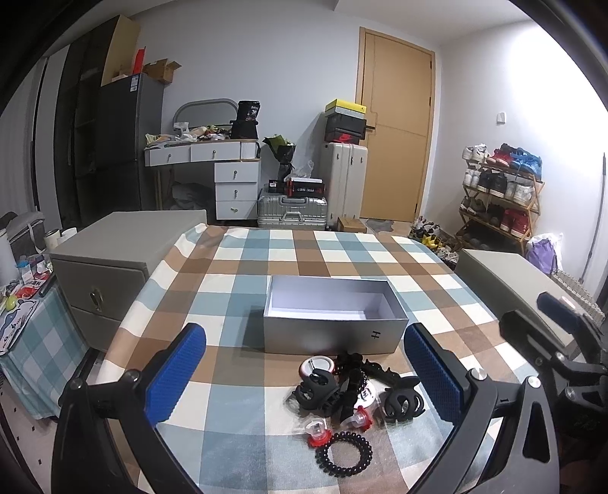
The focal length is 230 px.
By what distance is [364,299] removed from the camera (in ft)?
1.201

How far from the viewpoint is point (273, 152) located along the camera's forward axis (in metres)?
1.875

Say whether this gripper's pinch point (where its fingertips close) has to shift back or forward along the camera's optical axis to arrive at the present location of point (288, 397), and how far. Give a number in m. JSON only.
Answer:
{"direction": "forward", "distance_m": 0.099}

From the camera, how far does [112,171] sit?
53.99 inches

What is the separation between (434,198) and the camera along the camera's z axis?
221.5 cm

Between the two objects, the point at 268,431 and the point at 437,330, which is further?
the point at 437,330

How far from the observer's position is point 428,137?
80.16 inches

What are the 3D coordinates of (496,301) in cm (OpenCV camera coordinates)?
(45.4, 9.9, 41.1)

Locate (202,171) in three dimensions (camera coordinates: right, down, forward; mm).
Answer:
(-946, -812, 1909)

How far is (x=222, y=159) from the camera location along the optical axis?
1.536m

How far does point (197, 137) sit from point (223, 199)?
1.857 feet

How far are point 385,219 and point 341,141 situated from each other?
1.099 m

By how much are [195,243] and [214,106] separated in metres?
1.804

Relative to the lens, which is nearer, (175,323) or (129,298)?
(175,323)

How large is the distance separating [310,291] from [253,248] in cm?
26.1

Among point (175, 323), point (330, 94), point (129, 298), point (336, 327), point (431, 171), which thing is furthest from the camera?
point (431, 171)

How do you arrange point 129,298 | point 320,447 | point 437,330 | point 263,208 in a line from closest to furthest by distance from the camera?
point 320,447, point 437,330, point 129,298, point 263,208

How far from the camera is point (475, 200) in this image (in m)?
1.397

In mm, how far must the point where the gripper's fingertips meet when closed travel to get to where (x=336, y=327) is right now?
149

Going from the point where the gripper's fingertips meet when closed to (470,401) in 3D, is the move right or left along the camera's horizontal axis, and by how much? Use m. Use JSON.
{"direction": "right", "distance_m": 0.055}

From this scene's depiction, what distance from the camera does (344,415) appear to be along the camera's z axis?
0.645ft

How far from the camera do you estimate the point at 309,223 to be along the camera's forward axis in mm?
1605

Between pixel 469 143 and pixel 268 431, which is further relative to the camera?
pixel 469 143

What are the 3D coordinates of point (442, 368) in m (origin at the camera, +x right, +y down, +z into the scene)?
(0.052, 0.041, 0.071)

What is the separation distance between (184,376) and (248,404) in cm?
17.5

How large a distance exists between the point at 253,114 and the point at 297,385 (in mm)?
1785

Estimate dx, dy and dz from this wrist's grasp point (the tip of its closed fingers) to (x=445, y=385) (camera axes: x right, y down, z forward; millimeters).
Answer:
(52, 11, -66)
